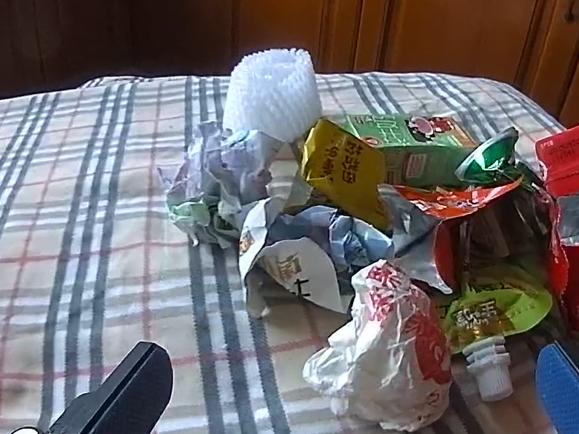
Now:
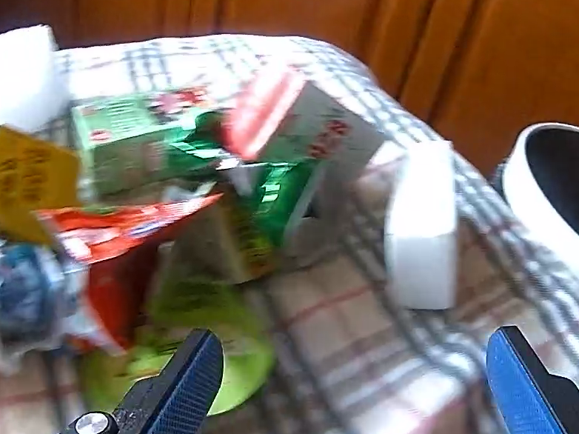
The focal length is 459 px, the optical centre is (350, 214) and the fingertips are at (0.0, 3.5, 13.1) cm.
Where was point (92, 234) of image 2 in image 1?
[429, 203]
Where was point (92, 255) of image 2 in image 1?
[440, 215]
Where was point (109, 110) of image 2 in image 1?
[376, 124]
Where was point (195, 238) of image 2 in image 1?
[477, 221]
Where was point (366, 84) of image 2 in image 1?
[552, 120]
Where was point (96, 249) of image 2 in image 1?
[441, 213]
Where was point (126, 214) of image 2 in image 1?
[440, 195]
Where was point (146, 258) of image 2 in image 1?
[458, 227]
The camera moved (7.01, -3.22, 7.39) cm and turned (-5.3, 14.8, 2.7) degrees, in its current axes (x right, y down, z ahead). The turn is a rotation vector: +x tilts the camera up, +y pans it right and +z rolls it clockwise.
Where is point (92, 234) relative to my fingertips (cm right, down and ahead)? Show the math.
In image 1: (429, 203)
Lens distortion: too large to triangulate
Depth ≈ 13.5 cm
Right of the camera ≈ -8.6 cm
Down from the camera ≈ 0.7 cm
From the fingertips = (right, down, depth) − fingertips = (-8.6, 0.7, 13.5) − (0.0, 3.5, 13.1) = (-8.6, -2.8, 0.4) cm
Would closing now pinch that exact spot? no
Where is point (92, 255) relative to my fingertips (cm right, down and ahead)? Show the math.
In image 1: (440, 215)
Lens distortion: too large to triangulate
Depth ≈ 12.6 cm
Right of the camera ≈ -8.0 cm
Down from the camera ≈ 1.3 cm
From the fingertips = (right, down, depth) − fingertips = (-8.0, 1.3, 12.6) − (0.0, 3.5, 13.1) = (-8.0, -2.2, -0.5) cm
Would closing now pinch that exact spot? no
